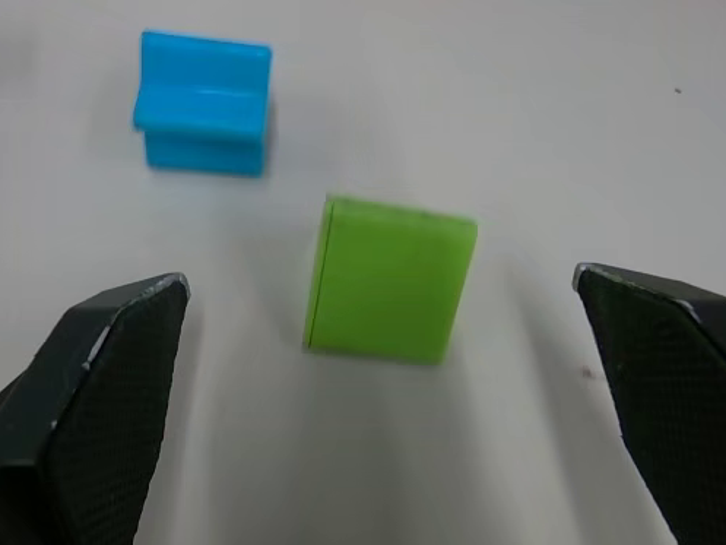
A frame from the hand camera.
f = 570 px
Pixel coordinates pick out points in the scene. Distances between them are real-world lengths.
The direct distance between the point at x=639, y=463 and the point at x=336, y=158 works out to 10.8 cm.
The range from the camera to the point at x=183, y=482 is 10.2 cm.
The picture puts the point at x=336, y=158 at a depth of 16.3 cm.
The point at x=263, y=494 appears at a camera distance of 10.4 cm.
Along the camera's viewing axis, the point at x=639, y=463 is 8.8 cm out.
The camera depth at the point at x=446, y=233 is 10.8 cm.
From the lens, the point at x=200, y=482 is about 10.3 cm away.
